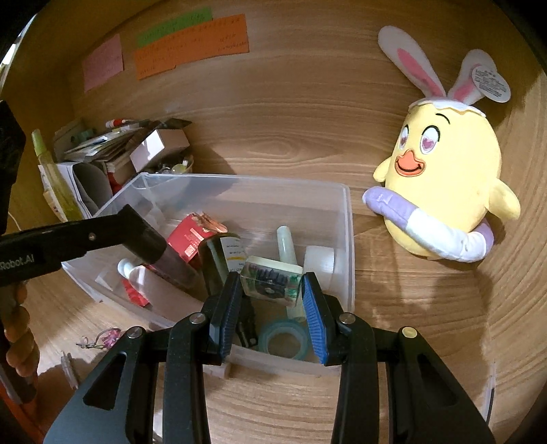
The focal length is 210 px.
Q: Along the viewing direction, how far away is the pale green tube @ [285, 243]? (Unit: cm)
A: Looks like 21.7 centimeters.
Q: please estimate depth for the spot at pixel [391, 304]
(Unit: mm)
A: 168 millimeters, roughly.
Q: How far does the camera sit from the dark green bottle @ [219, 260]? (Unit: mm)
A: The depth is 162 millimeters.
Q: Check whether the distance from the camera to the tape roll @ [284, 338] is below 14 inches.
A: yes
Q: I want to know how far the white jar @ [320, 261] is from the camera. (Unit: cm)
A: It's 17.1 centimeters away.
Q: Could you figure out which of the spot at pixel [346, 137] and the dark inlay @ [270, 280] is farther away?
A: The spot at pixel [346, 137], by depth.
